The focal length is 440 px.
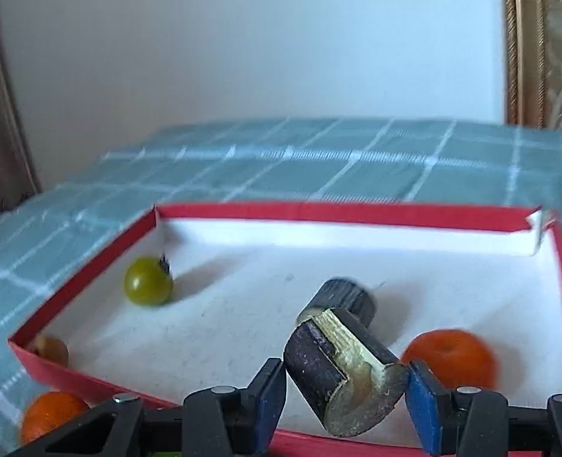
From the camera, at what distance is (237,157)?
1.895 feet

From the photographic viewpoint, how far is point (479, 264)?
0.275 metres

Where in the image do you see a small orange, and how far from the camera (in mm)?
(450, 357), 172 mm

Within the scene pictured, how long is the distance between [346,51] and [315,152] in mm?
404

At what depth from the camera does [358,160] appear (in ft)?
1.635

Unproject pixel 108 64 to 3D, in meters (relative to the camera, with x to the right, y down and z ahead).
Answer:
(-0.426, -0.398, 0.975)

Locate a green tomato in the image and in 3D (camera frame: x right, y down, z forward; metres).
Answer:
(147, 281), at (-0.090, 0.034, 0.287)

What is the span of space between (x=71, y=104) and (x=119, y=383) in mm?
1018

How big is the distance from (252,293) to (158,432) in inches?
8.22

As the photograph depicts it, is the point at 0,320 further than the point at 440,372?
Yes

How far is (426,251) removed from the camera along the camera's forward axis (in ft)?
0.977

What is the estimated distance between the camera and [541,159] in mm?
427

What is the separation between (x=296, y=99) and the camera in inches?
35.78

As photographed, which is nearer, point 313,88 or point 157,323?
point 157,323

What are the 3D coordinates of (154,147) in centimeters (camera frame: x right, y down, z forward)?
(-20.9, -13.3, 70.7)

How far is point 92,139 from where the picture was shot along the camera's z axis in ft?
3.539

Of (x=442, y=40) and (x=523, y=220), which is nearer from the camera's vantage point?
(x=523, y=220)

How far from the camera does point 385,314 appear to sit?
0.826 ft

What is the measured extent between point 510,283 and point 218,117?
2.698ft
